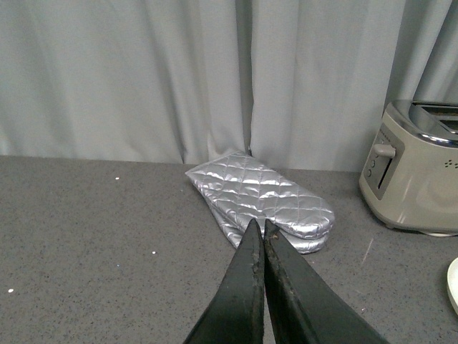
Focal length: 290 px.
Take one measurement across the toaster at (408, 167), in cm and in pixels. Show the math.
Actual size ≈ 22.0 cm
Endpoints: (408, 100), (408, 229)
Size in the image = 229 - 100 = 129 px
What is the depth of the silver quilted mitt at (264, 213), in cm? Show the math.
Actual size ≈ 27.5 cm
Endpoints: (189, 170), (321, 247)
Size in the image = sqrt((321 - 189)^2 + (247 - 170)^2) = 153 px
Depth = focal length * actual size / size in the image = 290 * 27.5 / 153 = 52.1 cm
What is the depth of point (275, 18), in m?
0.459
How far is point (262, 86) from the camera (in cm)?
52.3
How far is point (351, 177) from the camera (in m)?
0.631
